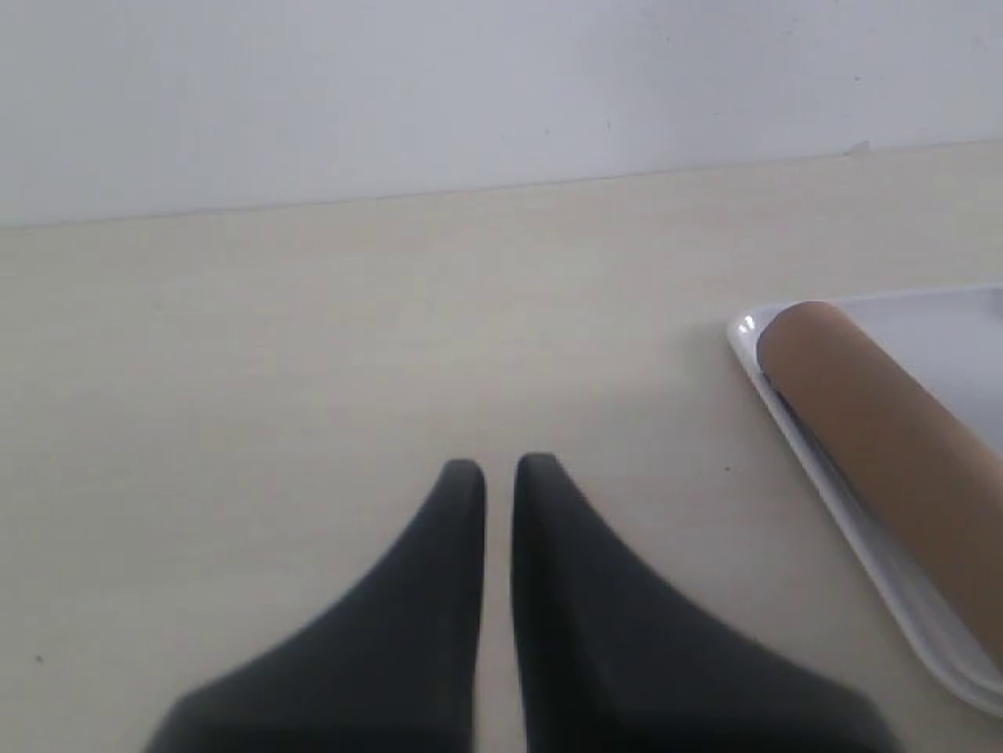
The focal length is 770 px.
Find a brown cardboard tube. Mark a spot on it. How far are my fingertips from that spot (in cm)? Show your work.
Where the fingertips would meet: at (509, 547), depth ~ 12.0 cm
Brown cardboard tube: at (914, 463), depth ~ 31.9 cm
Ahead = object depth - fingertip depth = 31.9 - 12.0 = 19.9 cm
Right of the fingertips ~ 16.9 cm
Down from the fingertips ~ 1.8 cm
Total distance = sqrt(ahead**2 + right**2 + down**2) = sqrt(19.9**2 + 16.9**2 + 1.8**2) = 26.2 cm
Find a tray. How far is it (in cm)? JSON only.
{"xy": [942, 333], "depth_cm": 44.9}
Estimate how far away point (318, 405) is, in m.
0.43
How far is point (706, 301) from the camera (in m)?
0.50
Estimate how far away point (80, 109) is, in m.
0.61
